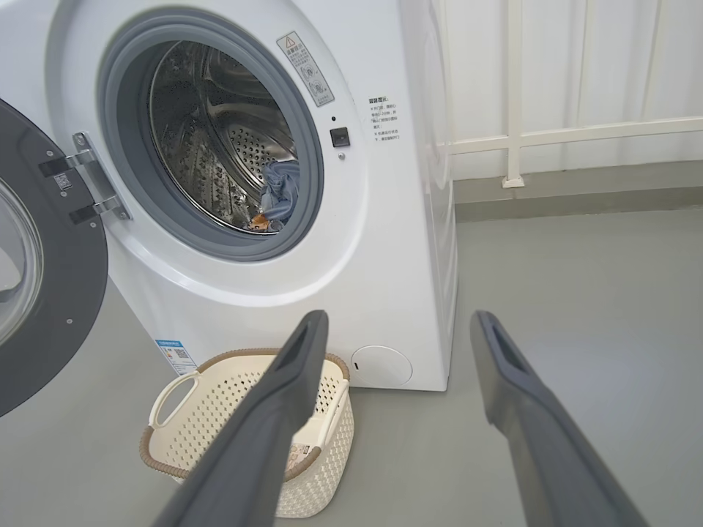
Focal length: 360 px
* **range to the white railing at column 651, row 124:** 93.4cm
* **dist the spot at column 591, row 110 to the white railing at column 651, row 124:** 17.0cm
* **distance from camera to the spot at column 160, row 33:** 41.1cm
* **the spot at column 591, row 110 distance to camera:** 97.9cm
